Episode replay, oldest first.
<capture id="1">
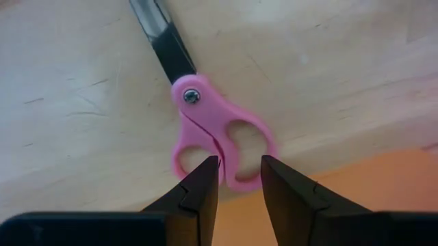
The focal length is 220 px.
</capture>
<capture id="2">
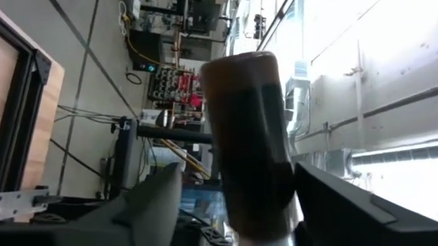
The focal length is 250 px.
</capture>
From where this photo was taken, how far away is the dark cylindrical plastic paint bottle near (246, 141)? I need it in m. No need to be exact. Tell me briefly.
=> 0.09 metres from the camera.
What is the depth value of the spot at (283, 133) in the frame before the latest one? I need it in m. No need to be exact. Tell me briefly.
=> Looks like 0.12 metres.
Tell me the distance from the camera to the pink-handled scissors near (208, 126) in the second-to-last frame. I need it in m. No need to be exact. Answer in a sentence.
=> I'd estimate 0.11 metres.
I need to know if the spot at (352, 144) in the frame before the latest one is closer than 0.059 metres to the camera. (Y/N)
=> N
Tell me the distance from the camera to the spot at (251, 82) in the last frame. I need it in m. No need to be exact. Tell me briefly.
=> 0.09 metres from the camera.
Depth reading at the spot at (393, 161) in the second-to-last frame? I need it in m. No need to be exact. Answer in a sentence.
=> It's 0.14 metres away.
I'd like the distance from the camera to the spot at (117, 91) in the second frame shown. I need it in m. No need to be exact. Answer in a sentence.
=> It's roughly 4.08 metres from the lens.
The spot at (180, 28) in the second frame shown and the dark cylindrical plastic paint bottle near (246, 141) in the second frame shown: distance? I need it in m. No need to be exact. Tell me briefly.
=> Straight line: 4.78 metres.
